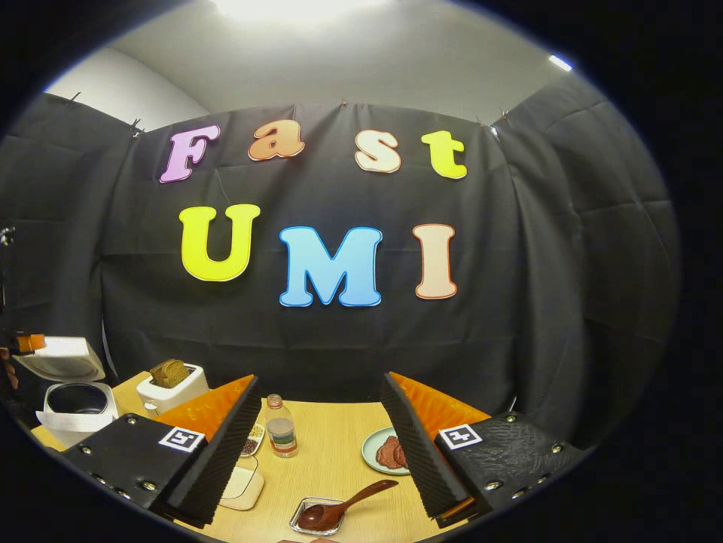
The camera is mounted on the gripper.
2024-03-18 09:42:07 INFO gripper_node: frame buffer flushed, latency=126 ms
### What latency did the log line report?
The log line reported a latency of 126 ms.

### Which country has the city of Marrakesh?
Morocco

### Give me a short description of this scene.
A two-jawed gripper with orange and black fingers reaches over a wooden table set with kitchen items and food. Behind the table hangs a black cloth decorated with large colourful letters. The view is rounded and dark at the edges, as if taken through a fisheye lens.

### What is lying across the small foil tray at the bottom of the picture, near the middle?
A brown spoon or ladle

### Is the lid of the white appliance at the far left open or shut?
Open

### how much deeper in the frame is point [393, 154] than point [346, 418]
Approx. 0.305 m

